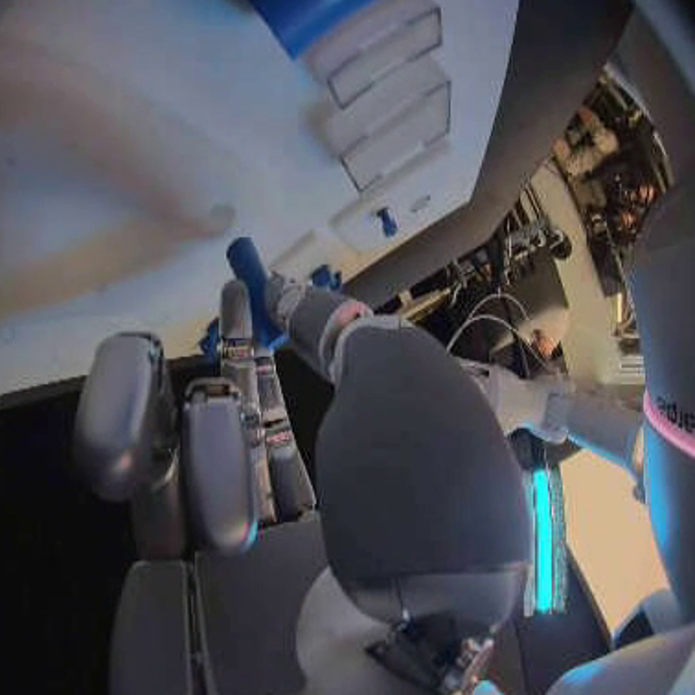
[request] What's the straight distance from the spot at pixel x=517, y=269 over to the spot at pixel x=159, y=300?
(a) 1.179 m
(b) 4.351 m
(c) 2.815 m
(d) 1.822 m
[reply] d
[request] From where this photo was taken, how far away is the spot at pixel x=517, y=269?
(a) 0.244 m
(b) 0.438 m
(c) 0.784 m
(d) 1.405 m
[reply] d
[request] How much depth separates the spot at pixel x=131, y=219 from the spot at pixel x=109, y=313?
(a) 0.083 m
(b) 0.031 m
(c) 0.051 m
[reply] b
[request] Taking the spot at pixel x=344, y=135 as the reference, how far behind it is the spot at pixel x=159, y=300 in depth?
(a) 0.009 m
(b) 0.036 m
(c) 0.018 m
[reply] b
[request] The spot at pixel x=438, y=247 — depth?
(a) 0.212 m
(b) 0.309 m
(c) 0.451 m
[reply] c
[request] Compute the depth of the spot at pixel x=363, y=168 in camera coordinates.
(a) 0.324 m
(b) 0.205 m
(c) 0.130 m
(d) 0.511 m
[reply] c
